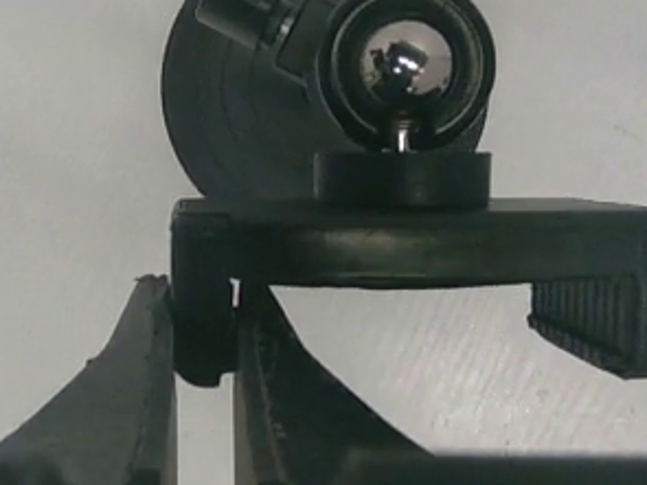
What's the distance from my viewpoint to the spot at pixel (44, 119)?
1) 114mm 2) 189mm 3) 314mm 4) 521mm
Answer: 3) 314mm
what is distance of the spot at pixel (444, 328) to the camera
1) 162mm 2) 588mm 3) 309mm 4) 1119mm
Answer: 3) 309mm
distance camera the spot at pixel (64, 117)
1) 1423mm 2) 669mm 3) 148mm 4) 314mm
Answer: 4) 314mm
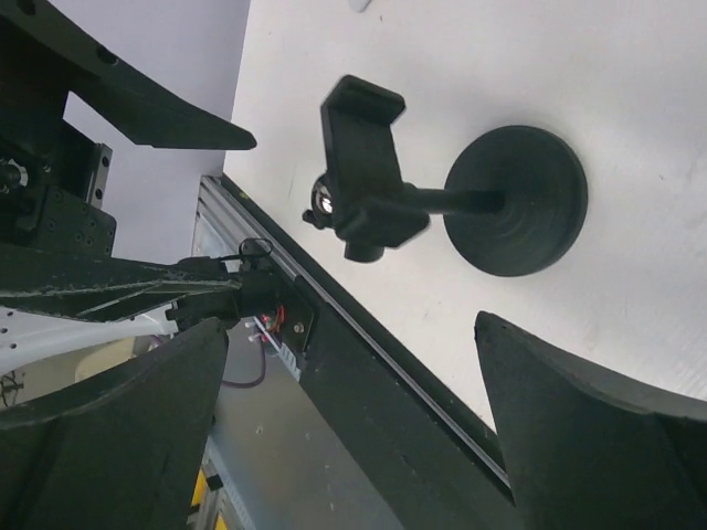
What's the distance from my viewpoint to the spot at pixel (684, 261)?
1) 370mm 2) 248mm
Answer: 2) 248mm
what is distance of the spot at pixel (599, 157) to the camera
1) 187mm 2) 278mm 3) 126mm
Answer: 2) 278mm
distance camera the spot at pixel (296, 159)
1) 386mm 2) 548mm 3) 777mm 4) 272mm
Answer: 2) 548mm
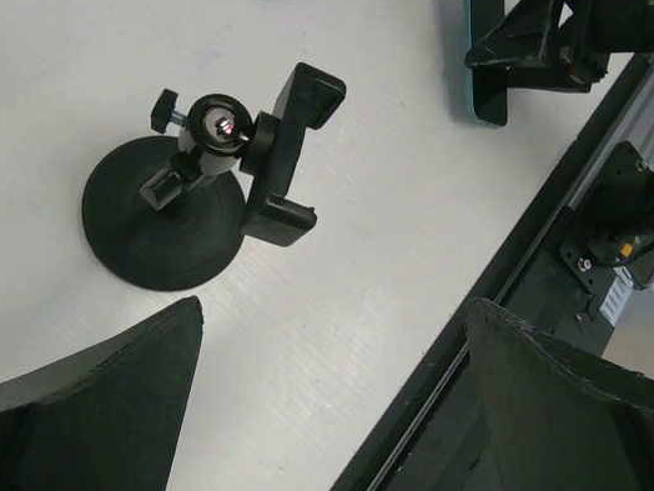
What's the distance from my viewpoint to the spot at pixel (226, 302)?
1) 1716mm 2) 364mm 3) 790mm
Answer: 2) 364mm
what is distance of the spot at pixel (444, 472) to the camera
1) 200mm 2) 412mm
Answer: 2) 412mm
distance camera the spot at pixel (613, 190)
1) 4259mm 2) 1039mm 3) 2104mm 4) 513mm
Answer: 4) 513mm
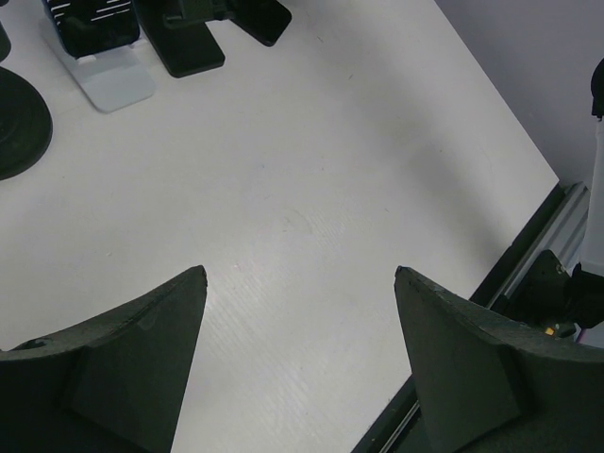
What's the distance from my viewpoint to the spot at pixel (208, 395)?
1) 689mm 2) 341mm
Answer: 2) 341mm
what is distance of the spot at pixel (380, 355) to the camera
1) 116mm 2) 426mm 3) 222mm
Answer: 2) 426mm
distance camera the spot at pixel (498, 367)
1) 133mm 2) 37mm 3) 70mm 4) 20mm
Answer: 3) 70mm
